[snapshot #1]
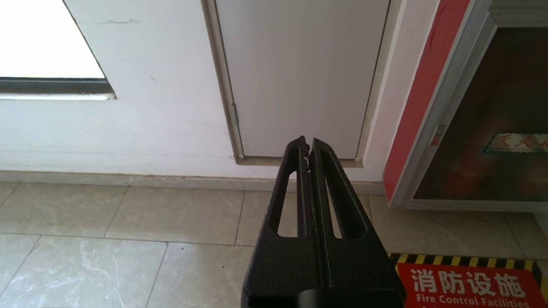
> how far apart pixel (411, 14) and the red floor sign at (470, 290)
100.9 cm
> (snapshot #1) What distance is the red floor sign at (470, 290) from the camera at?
109.1 cm
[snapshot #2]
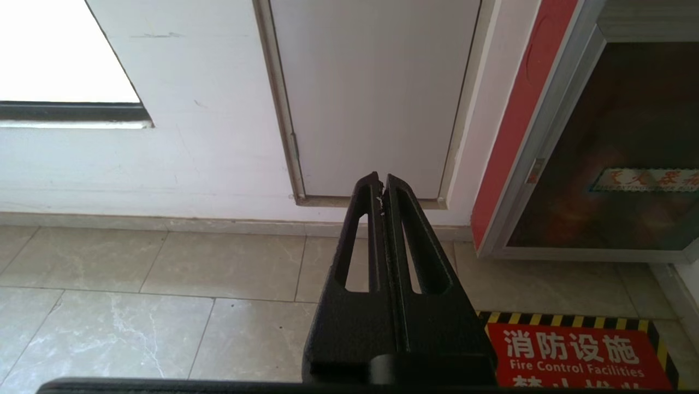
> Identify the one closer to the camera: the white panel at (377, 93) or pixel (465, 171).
the white panel at (377, 93)
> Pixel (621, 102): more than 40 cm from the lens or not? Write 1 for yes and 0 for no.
1
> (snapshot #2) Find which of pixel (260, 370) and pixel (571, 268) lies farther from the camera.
pixel (571, 268)
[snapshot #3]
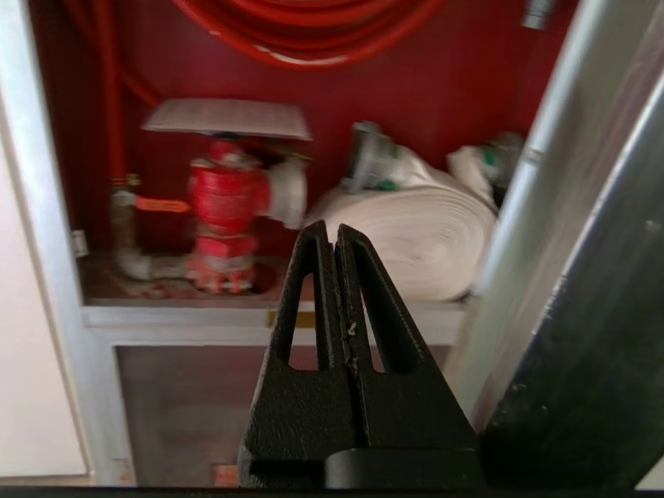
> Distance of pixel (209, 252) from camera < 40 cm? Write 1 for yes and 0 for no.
0
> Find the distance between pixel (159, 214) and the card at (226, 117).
23.6 cm
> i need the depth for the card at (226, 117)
57.1 cm
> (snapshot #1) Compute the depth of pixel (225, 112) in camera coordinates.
113.7 cm
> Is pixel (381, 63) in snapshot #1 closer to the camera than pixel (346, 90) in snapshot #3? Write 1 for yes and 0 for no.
0
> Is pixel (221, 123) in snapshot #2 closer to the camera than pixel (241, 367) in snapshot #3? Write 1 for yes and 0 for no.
0
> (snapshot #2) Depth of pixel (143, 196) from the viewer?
137.0 cm
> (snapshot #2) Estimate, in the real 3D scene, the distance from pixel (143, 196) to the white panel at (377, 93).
99.2 cm
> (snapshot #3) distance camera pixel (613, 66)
49.9 cm
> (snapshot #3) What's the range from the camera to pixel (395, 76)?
68.3 cm
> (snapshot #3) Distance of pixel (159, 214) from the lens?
71.8 cm
